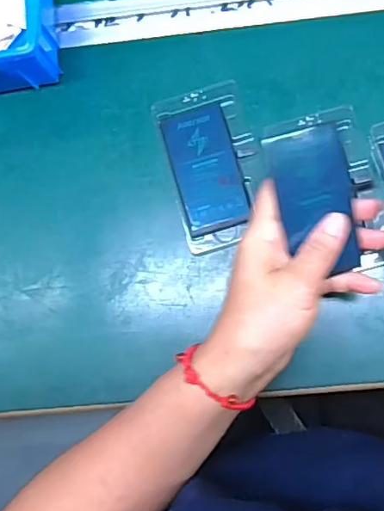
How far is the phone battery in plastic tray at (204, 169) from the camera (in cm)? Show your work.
Endpoints: (190, 108), (224, 230)
True size: about 10.1 cm
Size in the image = sqrt((224 - 190)^2 + (230 - 108)^2) = 127 px
Focal length: about 520 px
Depth = focal length * true size / size in the image = 520 * 10.1 / 127 = 41.4 cm
